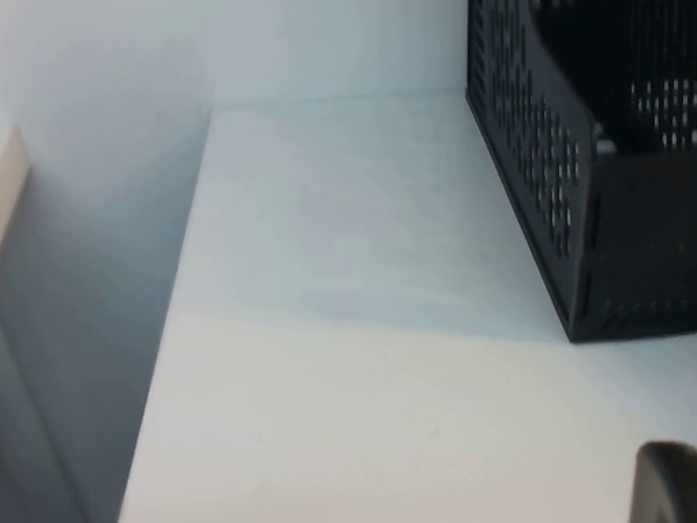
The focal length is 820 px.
what is distance of the point at [8, 354] to the camera
Tell me briefly.
=> About 67.8cm from the camera.
Could you estimate how far the point at [52, 79] is from the camera? Answer in a sentence.
=> It's 58.7cm away.
I'm trying to figure out how much farther back the point at [198, 119] is than the point at [555, 305]. Any idea? Tell me briefly.
=> About 20.5cm.
The point at [248, 512] is it farther from camera than the point at [287, 264]?
=> no
Tell me how far into the scene the point at [137, 364] sits, measured from the camera. Tell me briefly.
=> Roughly 73.6cm.
How far does the point at [8, 354] sit from the point at [52, 79]? Tell me briefly.
=> 23.3cm or so.
How far is the point at [198, 119] to the point at [287, 264]? Tell me briefly.
=> Best guess: 20.5cm.
